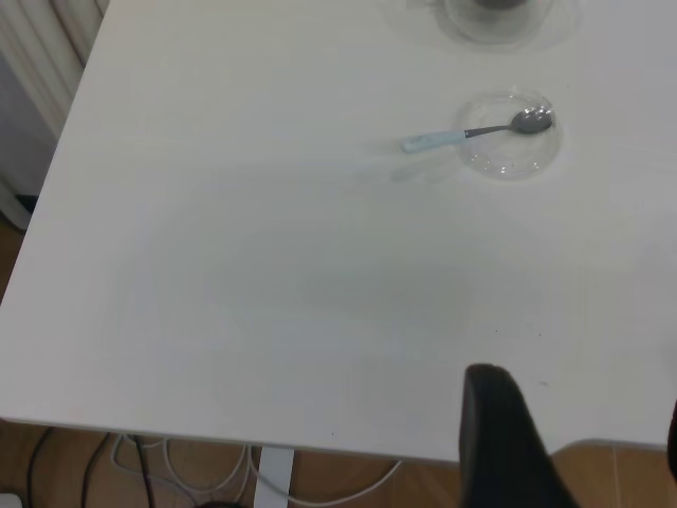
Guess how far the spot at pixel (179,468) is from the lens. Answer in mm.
1315 mm
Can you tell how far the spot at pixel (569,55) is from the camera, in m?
0.593 m
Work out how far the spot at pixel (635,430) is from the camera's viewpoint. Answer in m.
0.449 m
